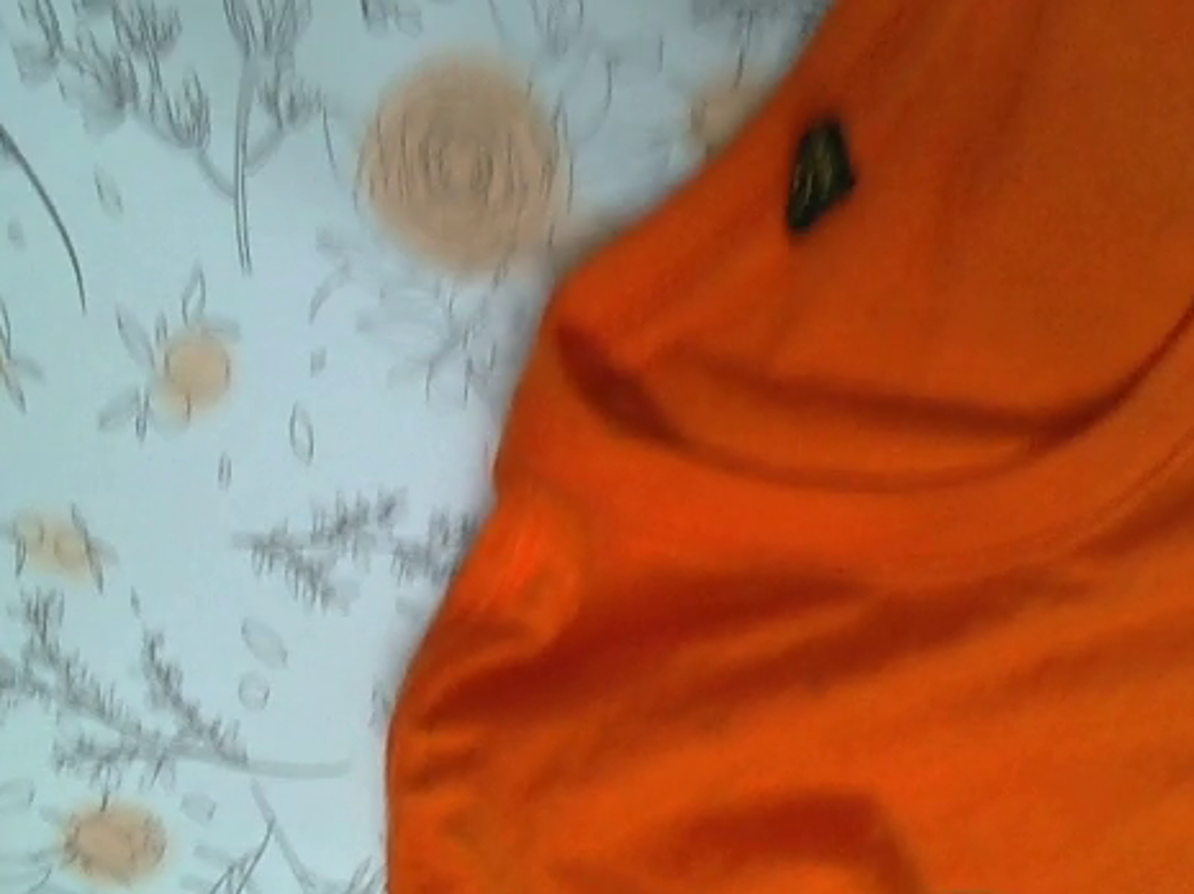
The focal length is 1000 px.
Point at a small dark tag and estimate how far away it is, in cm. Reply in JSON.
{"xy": [825, 175], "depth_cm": 19.5}
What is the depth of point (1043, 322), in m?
0.206
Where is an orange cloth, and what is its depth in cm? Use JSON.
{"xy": [915, 563], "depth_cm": 21.2}
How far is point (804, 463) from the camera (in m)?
0.206
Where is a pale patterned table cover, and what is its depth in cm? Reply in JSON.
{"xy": [139, 273], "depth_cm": 19.6}
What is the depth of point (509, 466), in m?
0.200
